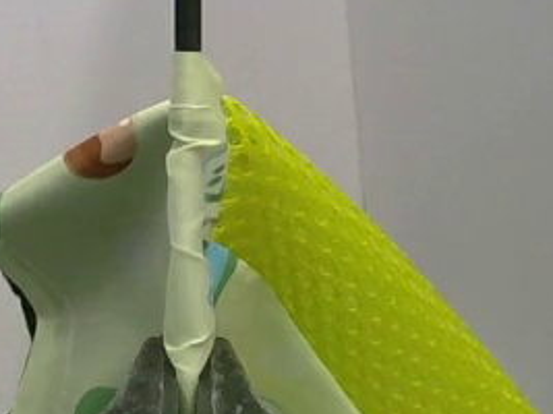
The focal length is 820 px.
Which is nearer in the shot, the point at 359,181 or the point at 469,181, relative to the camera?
the point at 469,181

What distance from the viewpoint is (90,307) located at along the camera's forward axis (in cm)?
15.2

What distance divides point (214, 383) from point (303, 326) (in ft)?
0.13

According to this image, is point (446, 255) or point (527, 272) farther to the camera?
point (446, 255)

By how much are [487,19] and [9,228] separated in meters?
0.61

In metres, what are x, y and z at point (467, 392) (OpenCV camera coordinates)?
(0.037, 0.037, 0.162)

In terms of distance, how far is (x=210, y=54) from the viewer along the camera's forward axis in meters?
0.76

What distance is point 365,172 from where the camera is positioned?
0.89 meters

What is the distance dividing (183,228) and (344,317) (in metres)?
0.04

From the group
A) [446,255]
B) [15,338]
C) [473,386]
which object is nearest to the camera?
[473,386]

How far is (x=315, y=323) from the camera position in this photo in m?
0.15

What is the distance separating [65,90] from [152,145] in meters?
0.58

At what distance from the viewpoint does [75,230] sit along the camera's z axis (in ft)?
0.48

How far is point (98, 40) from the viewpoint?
2.278 ft

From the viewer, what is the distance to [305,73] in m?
0.82

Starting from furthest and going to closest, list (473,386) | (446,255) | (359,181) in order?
(359,181) → (446,255) → (473,386)

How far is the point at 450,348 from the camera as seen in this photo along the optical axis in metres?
0.16

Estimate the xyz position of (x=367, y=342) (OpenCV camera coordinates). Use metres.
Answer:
(0.017, 0.026, 0.155)

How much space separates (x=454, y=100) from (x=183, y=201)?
650 mm

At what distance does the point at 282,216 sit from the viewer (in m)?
0.15

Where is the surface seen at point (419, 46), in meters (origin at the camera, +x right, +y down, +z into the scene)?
(0.127, -0.144, 0.760)
